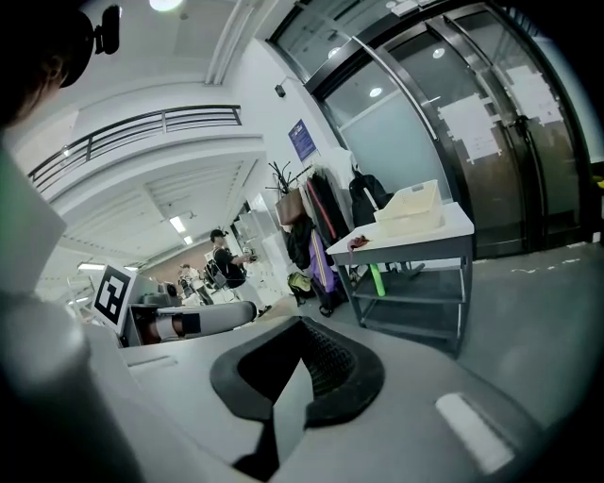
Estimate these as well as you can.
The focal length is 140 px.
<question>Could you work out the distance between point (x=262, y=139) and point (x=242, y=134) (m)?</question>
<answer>Best guess: 0.36m.</answer>
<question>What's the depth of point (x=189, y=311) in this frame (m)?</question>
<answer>Estimated at 0.11m.</answer>
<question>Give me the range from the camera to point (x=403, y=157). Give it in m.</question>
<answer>Roughly 1.17m.</answer>
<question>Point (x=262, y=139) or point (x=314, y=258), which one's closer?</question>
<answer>Point (x=314, y=258) is closer to the camera.</answer>
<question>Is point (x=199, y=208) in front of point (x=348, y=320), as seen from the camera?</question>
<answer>No.</answer>
